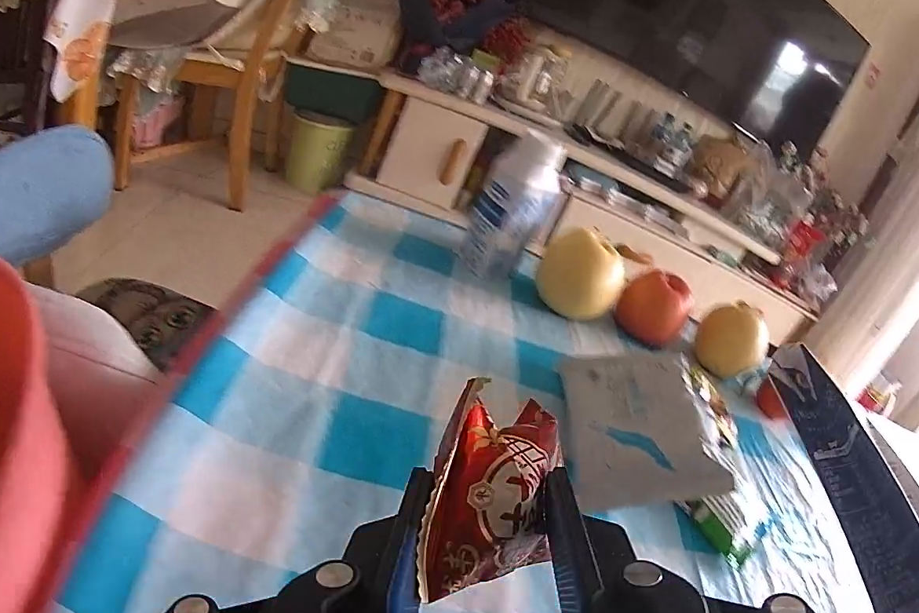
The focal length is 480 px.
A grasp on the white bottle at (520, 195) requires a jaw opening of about 6 cm.
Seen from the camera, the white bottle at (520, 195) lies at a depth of 38 cm.
